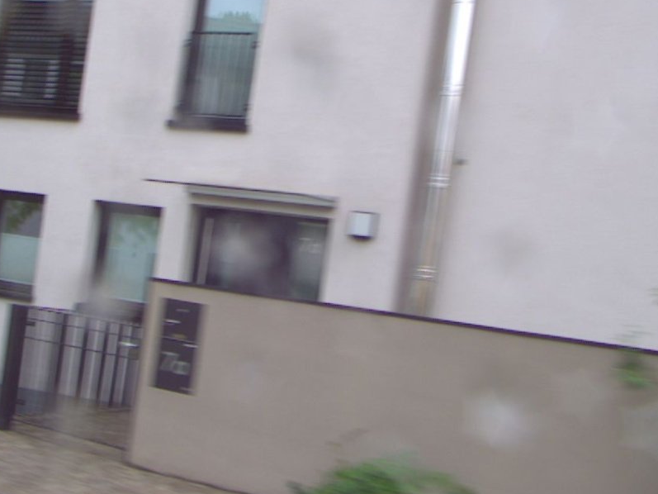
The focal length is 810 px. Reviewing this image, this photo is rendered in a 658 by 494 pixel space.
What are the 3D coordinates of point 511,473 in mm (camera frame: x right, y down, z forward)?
(1174, 1405, 5219)

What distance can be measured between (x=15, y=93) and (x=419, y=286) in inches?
234

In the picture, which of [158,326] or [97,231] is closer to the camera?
[158,326]

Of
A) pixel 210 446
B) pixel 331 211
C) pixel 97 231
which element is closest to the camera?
pixel 210 446

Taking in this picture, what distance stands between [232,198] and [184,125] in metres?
1.27

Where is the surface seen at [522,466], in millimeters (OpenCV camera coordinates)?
(1239, 1357, 5201)

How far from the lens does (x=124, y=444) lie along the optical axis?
7.34 m

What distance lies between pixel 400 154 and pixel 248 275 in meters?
2.16

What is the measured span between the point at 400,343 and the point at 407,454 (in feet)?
2.41

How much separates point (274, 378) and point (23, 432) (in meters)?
2.74

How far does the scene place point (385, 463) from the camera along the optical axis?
559cm

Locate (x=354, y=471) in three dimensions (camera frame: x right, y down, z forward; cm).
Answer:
(18, 151, 562)

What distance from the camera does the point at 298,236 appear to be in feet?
30.4

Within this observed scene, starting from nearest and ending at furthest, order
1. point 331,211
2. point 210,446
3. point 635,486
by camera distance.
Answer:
point 635,486
point 210,446
point 331,211

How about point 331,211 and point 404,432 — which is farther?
point 331,211

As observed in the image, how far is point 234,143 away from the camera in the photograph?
9381 millimetres

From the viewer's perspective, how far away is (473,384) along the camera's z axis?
17.8 ft

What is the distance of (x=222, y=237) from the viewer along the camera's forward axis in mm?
9528

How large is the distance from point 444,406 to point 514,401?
1.51 ft

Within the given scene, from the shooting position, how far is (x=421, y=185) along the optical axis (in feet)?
30.2

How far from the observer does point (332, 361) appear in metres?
5.84

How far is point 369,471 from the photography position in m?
5.27

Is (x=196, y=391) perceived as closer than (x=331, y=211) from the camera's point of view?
Yes
